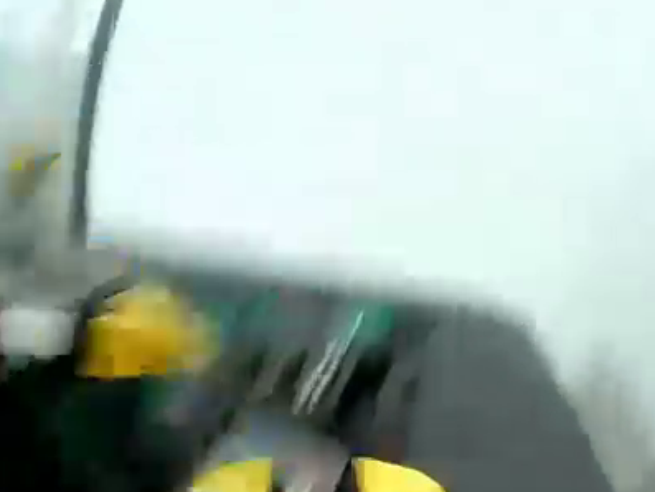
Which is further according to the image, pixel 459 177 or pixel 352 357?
pixel 459 177

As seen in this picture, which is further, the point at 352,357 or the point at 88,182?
the point at 88,182

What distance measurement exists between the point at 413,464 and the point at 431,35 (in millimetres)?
714

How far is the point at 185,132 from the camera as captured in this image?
2.642ft

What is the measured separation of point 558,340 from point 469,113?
48.6cm

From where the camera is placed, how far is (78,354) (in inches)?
4.94

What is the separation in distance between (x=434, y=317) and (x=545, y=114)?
45.5 centimetres

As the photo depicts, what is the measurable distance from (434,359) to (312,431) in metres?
0.179

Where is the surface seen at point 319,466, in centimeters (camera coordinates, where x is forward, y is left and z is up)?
(17.3, 0.4, -12.6)

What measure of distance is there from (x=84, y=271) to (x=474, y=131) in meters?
0.845

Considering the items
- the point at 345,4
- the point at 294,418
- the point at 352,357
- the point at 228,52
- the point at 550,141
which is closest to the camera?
the point at 294,418

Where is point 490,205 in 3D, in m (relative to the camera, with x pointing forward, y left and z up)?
(0.611, -0.307, 0.085)

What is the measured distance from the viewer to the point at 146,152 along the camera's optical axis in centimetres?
85.7

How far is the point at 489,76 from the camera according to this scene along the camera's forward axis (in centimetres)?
57.0

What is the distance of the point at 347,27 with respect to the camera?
64.2 centimetres

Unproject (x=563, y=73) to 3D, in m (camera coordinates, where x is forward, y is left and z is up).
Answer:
(0.513, -0.457, 0.363)

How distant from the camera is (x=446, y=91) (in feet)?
1.984

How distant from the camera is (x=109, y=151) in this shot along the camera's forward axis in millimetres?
906

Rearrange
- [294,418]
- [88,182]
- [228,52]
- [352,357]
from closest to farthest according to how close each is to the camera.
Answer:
[294,418]
[352,357]
[228,52]
[88,182]

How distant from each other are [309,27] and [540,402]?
0.788 meters

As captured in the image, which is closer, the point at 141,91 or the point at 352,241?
the point at 352,241

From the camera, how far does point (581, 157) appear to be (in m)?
0.531

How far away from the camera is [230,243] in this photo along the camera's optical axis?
0.803 m
